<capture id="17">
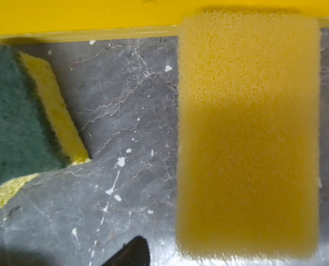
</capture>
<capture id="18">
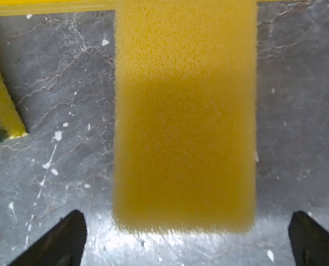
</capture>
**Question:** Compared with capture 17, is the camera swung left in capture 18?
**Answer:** No

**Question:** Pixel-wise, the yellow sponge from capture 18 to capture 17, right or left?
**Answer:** Right

